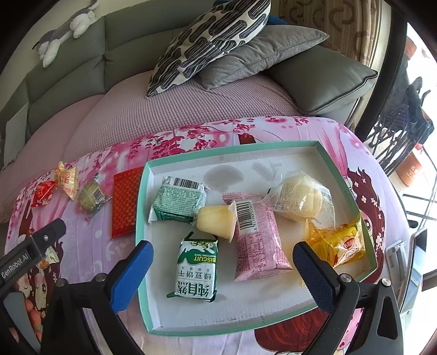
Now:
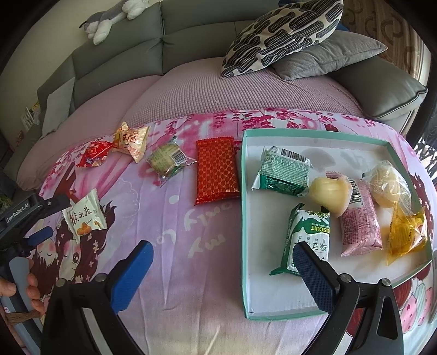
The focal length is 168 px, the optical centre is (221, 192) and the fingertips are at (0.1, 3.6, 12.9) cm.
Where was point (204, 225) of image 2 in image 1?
[119, 256]
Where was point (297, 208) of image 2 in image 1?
[184, 239]
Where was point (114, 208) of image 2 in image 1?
[61, 244]
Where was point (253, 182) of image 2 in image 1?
[148, 216]
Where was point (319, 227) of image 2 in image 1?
[202, 257]
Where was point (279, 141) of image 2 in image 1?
[182, 165]
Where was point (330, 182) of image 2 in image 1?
[212, 212]
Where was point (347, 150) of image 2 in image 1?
[262, 159]
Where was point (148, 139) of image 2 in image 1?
[80, 175]
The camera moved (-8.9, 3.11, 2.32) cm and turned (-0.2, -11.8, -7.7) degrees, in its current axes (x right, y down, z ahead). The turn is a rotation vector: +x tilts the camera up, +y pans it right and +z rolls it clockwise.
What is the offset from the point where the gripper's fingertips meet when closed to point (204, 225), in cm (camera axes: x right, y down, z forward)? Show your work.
Match in image 1: (119, 256)
Lens distortion: too large to triangulate
Depth ≈ 19.1 cm
Right of the camera = (x − centre x) × depth ÷ focal length = (204 − 221) × 19.1 ÷ 168 = -1.9 cm
Down from the camera = (y − centre y) × depth ÷ focal length = (225 − 192) × 19.1 ÷ 168 = 3.8 cm
From the fingertips = (right, down, depth) − fingertips = (-1.9, 3.8, 19.1) − (0.1, 3.6, 12.9) = (-2.0, 0.2, 6.2) cm
If I closed now, would that point be between the fingertips? no
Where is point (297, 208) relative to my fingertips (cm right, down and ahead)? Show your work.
Match in image 1: (184, 239)
Lens distortion: too large to triangulate
Depth ≈ 15.8 cm
Right of the camera ≈ 7.7 cm
Down from the camera ≈ 1.6 cm
From the fingertips = (right, down, depth) − fingertips = (7.7, 1.6, 15.8) − (0.1, 3.6, 12.9) = (7.6, -2.0, 2.9) cm
If I closed now, would that point be between the fingertips? no
